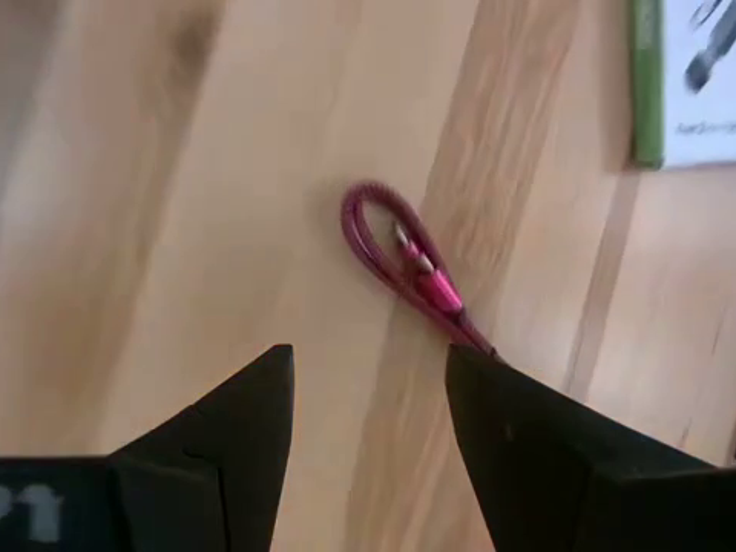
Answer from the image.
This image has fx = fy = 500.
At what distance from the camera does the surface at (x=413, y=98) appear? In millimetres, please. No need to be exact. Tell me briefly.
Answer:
The surface at (x=413, y=98) sits about 189 millimeters away.
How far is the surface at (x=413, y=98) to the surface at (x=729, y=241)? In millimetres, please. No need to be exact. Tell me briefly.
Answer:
Straight line: 191 millimeters.
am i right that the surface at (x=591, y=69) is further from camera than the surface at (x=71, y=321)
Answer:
Yes
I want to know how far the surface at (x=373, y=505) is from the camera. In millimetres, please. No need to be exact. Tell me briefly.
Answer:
Somewhere near 192 millimeters.
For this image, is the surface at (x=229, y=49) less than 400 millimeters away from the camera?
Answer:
Yes
